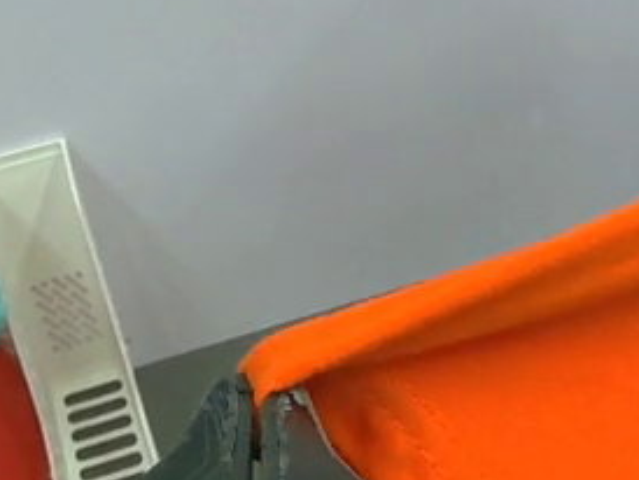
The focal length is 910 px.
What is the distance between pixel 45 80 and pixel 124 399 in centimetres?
32.3

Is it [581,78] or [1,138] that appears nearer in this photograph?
[1,138]

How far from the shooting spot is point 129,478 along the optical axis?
0.79m

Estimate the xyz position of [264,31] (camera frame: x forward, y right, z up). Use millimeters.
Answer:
(735, -45, 166)

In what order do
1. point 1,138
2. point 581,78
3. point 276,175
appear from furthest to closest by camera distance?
1. point 581,78
2. point 276,175
3. point 1,138

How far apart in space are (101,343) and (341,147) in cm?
29.3

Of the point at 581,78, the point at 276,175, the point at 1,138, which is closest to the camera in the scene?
the point at 1,138

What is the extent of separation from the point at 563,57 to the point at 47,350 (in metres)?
0.55

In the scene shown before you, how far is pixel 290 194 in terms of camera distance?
84.1 centimetres

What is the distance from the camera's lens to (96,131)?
0.73 m

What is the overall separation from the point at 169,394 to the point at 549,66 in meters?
0.47

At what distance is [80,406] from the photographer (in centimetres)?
85.5

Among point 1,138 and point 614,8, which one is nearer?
point 1,138

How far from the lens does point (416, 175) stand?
34.75 inches

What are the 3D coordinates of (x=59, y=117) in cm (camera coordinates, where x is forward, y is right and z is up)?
(71.3, -20.7, 9.7)

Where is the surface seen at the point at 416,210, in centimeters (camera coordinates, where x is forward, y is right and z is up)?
(91.0, 9.4, 2.8)

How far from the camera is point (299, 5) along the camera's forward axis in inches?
28.91

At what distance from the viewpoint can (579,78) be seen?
88.4 cm

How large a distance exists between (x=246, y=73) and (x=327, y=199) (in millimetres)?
162

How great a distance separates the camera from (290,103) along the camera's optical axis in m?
0.78

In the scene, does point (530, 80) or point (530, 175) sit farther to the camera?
point (530, 175)

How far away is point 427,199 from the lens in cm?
90.6

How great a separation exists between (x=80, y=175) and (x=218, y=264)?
0.550 feet
